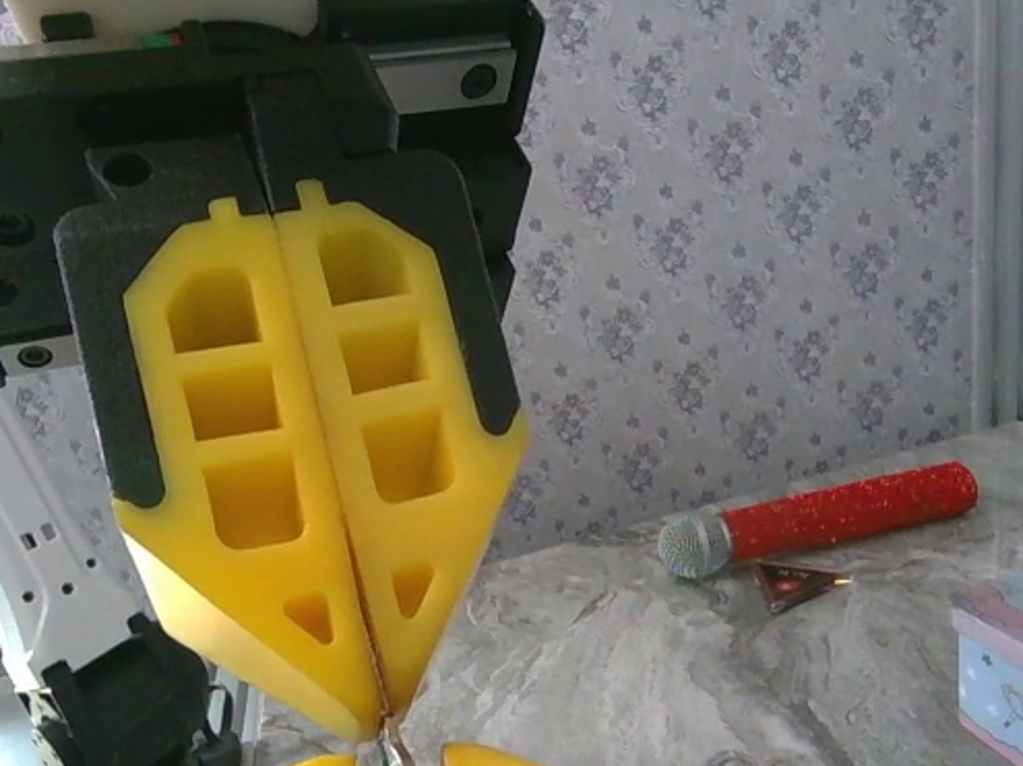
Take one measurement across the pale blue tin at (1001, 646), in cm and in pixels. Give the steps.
Real size ≈ 8.8 cm
Edge pixels: (1001, 577), (1001, 754)
Size in the image = 754 − 577 = 177 px
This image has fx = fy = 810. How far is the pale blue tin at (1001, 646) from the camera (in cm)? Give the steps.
Distance = focal length × real size / size in the image = 810 × 8.8 / 177 = 40.3 cm
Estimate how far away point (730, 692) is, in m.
0.489
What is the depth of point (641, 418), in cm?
75.1
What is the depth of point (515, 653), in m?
0.585
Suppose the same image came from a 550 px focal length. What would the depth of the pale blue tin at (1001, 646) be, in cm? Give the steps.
Distance = focal length × real size / size in the image = 550 × 8.8 / 177 = 27.3 cm
